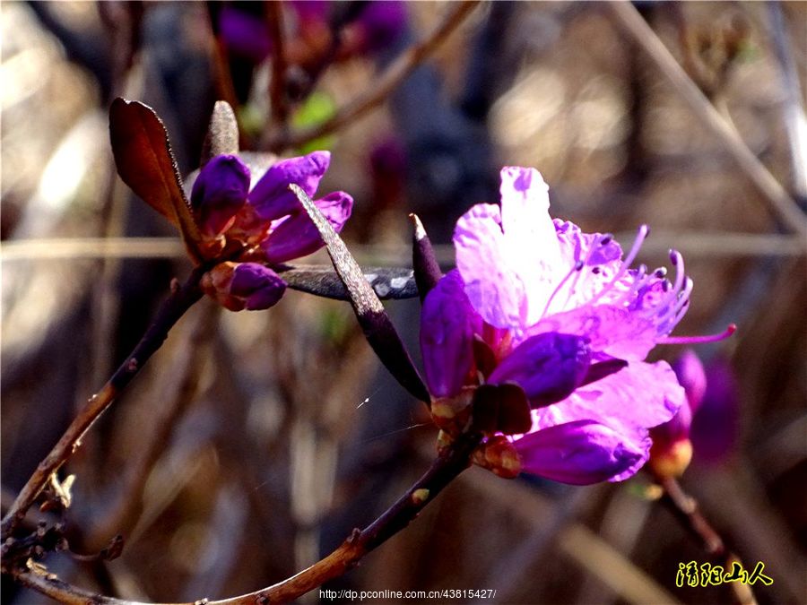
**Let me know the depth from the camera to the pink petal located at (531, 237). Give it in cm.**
17.9 cm

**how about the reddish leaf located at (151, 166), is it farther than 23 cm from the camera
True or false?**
false

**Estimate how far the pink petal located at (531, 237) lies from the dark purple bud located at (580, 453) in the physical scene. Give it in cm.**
2.7 cm

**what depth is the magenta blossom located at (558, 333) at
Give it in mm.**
170 mm

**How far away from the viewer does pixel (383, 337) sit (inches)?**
6.7 in

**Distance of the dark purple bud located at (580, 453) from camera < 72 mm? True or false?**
false

